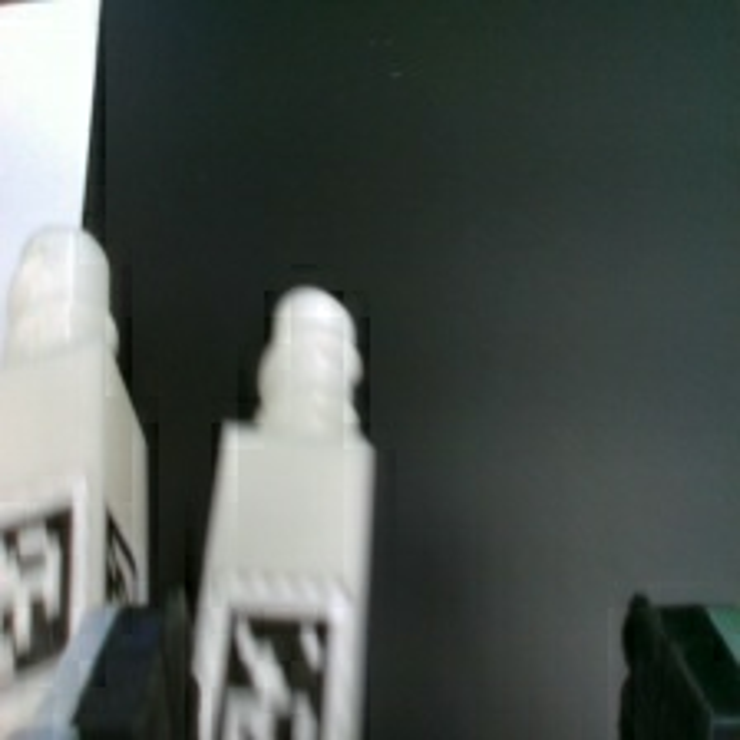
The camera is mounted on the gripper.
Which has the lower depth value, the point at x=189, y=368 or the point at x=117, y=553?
the point at x=117, y=553
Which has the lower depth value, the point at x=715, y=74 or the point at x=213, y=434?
the point at x=213, y=434
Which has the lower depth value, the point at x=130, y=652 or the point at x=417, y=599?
the point at x=130, y=652
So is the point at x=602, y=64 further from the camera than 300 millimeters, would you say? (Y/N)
N
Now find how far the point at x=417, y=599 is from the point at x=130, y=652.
77 millimeters
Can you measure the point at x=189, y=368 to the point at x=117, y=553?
43 millimeters
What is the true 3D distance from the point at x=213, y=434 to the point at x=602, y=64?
159 millimeters
